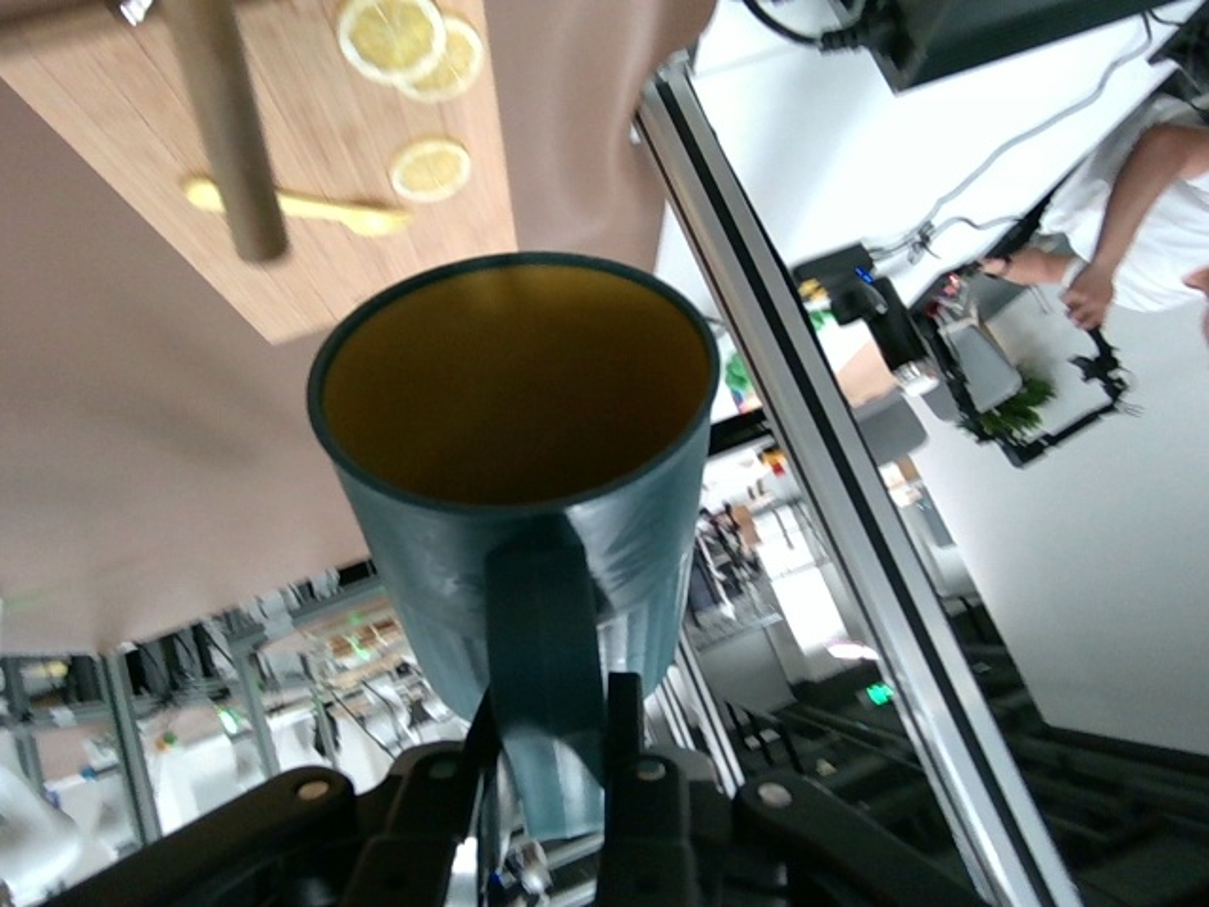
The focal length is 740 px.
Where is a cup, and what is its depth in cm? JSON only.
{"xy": [510, 405], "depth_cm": 18.5}
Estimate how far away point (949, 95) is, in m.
0.729
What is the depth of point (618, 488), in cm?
12.4
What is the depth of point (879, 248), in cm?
106.0
